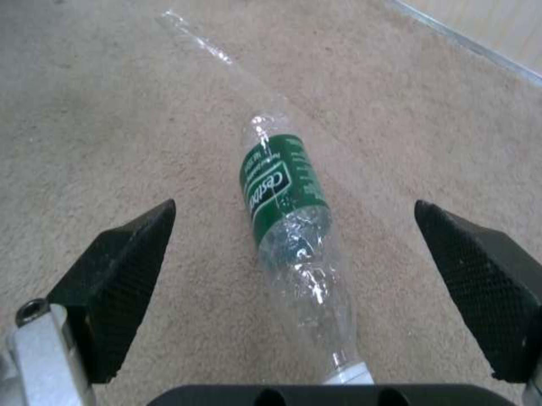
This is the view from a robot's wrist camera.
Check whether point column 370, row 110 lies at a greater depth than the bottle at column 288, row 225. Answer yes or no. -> yes
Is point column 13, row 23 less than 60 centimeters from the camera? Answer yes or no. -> yes
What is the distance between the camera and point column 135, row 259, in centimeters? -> 8.6
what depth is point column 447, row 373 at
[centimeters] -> 20.5
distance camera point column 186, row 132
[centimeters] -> 28.9
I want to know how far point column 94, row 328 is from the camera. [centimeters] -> 6.8
